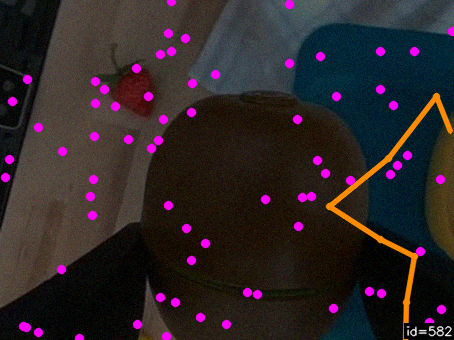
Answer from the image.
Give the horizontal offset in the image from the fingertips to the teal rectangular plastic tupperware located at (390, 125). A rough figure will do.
Right by 10 centimeters

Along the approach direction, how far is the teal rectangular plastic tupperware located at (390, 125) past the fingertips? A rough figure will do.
Around 17 centimeters

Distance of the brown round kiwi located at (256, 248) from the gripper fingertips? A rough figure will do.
Around 3 centimeters

